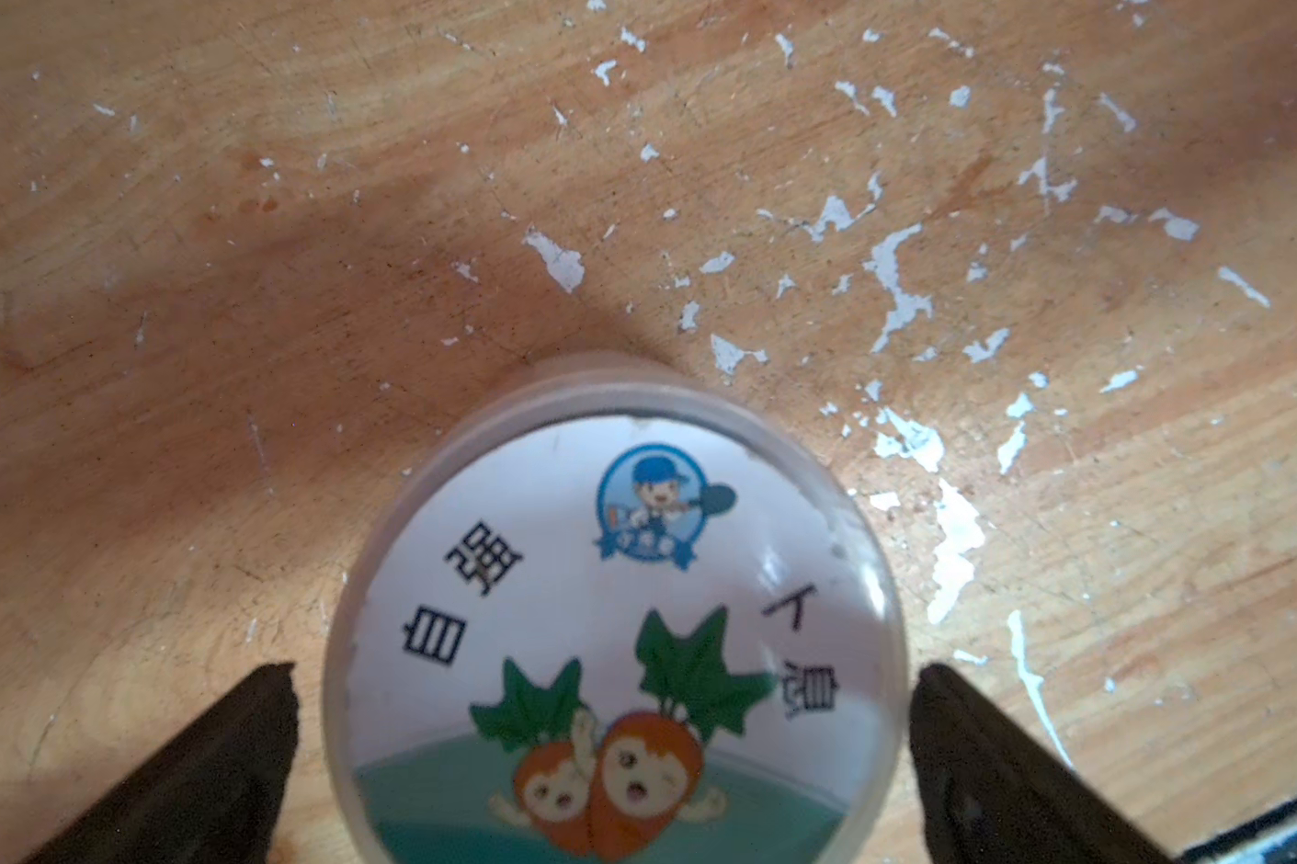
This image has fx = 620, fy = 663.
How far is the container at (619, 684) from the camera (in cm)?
8.8
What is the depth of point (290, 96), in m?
0.16
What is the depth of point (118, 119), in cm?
15.8
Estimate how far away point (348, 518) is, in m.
0.17
